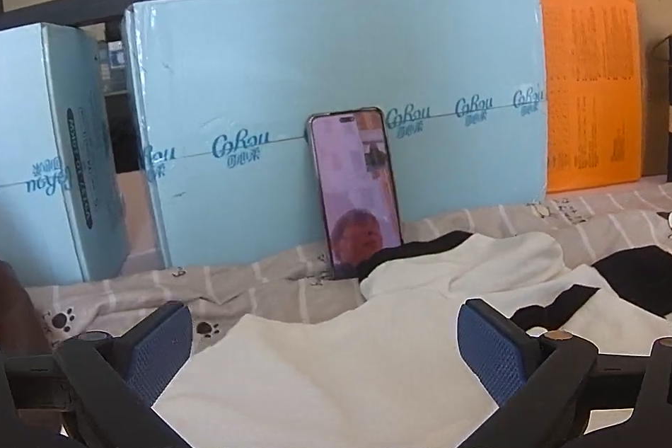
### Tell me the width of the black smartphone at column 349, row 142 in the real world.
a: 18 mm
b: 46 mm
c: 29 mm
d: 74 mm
d

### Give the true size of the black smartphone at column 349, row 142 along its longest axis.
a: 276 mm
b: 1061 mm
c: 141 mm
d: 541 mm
c

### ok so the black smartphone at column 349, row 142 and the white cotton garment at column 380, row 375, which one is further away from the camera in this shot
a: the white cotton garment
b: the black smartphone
b

